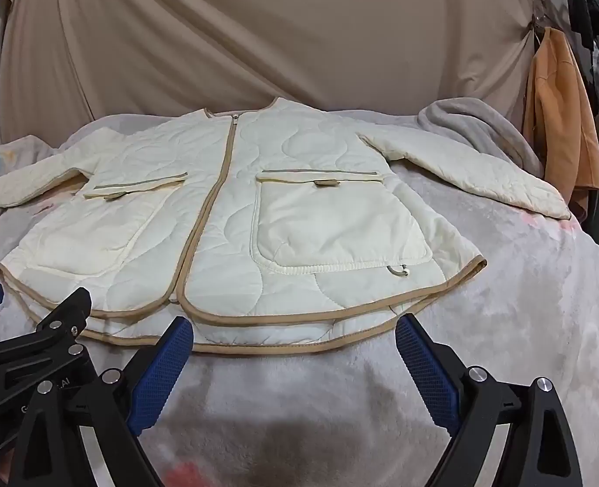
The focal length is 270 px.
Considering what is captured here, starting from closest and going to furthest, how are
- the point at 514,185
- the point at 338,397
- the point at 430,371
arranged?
the point at 430,371
the point at 338,397
the point at 514,185

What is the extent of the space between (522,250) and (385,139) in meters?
0.290

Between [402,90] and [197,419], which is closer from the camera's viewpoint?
[197,419]

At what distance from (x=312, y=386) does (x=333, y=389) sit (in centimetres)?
1.3

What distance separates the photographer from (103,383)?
59 millimetres

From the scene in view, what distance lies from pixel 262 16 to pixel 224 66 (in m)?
0.132

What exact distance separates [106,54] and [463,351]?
728mm

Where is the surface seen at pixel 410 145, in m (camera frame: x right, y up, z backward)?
(0.197, 0.174, -0.431)

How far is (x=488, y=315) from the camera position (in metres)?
0.196

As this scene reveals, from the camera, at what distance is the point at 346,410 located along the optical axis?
142mm

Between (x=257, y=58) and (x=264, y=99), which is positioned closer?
(x=257, y=58)

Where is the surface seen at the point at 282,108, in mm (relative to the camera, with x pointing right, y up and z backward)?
(-33, 264, -482)

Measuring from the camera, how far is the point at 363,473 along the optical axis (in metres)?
0.109

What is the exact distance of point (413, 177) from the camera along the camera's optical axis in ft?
1.338

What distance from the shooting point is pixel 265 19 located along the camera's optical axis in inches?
15.26

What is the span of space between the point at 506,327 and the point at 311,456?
0.651 feet

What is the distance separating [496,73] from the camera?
46.0 centimetres

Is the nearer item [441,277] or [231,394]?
[231,394]

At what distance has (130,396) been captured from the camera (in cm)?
6.1

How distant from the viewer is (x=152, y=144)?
407mm

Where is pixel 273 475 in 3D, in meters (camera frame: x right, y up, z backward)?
(-0.014, -0.129, -0.109)

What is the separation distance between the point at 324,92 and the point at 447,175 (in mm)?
330

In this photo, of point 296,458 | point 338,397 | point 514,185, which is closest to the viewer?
point 296,458
